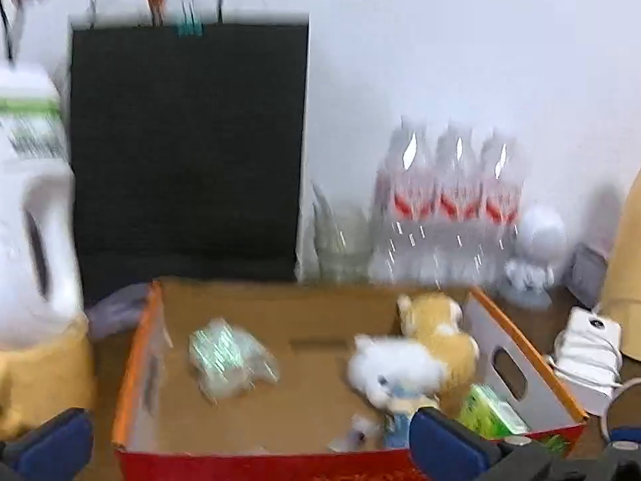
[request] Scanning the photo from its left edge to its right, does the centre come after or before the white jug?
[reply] after
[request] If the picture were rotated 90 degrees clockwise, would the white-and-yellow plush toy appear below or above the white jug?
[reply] below
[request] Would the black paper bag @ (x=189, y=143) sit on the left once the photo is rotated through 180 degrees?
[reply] no
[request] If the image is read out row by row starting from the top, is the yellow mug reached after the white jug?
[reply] yes
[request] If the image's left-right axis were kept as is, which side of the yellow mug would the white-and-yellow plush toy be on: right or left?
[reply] right
